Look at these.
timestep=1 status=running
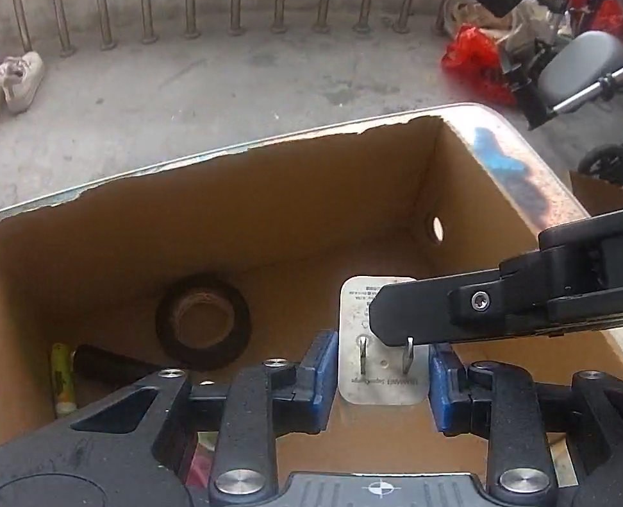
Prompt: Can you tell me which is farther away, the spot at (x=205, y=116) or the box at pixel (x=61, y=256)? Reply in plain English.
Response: Out of the spot at (x=205, y=116) and the box at pixel (x=61, y=256), the one further from the camera is the spot at (x=205, y=116).

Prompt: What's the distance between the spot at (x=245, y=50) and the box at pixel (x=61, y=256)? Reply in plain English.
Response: A string stretched from the spot at (x=245, y=50) to the box at pixel (x=61, y=256) would measure 1.235 metres.

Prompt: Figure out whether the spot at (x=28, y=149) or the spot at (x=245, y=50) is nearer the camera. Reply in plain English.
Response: Of the two, the spot at (x=245, y=50) and the spot at (x=28, y=149), the one nearest the camera is the spot at (x=28, y=149).

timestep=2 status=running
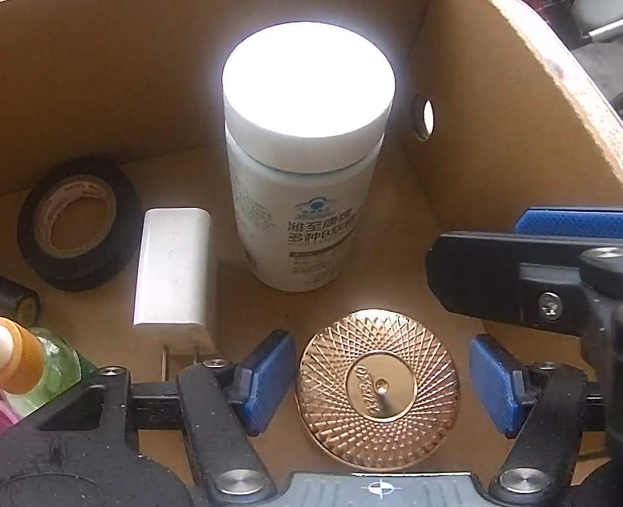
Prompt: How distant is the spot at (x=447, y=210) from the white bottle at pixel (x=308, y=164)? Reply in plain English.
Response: Measured in 3D, the distance from the white bottle at pixel (x=308, y=164) to the spot at (x=447, y=210) is 0.115 metres.

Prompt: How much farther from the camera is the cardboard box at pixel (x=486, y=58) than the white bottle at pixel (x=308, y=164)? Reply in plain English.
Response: Along the viewing axis, the cardboard box at pixel (x=486, y=58) lies beyond the white bottle at pixel (x=308, y=164) by 0.031 metres.

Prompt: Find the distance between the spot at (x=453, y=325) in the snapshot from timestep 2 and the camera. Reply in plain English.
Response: The distance from the camera to the spot at (x=453, y=325) in the snapshot from timestep 2 is 0.212 metres.

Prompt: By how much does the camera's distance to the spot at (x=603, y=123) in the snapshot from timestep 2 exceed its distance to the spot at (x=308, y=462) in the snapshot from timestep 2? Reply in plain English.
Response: The depth of the spot at (x=603, y=123) in the snapshot from timestep 2 exceeds that of the spot at (x=308, y=462) in the snapshot from timestep 2 by 0.103 metres.

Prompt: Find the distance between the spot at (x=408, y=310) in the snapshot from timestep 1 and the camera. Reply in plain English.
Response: In camera coordinates, the spot at (x=408, y=310) in the snapshot from timestep 1 has a depth of 0.116 metres.

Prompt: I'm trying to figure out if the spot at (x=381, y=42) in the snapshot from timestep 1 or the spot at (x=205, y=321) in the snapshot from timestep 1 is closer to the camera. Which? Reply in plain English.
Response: From the camera's viewpoint, the closer of the spot at (x=381, y=42) in the snapshot from timestep 1 and the spot at (x=205, y=321) in the snapshot from timestep 1 is the spot at (x=205, y=321) in the snapshot from timestep 1.

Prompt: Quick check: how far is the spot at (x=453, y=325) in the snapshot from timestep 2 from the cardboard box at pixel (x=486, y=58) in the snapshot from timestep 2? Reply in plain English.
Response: The distance of the spot at (x=453, y=325) in the snapshot from timestep 2 from the cardboard box at pixel (x=486, y=58) in the snapshot from timestep 2 is about 0.119 metres.

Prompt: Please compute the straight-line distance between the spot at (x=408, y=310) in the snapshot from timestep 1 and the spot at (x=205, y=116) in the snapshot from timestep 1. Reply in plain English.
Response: The Euclidean distance from the spot at (x=408, y=310) in the snapshot from timestep 1 to the spot at (x=205, y=116) in the snapshot from timestep 1 measures 1.136 metres.

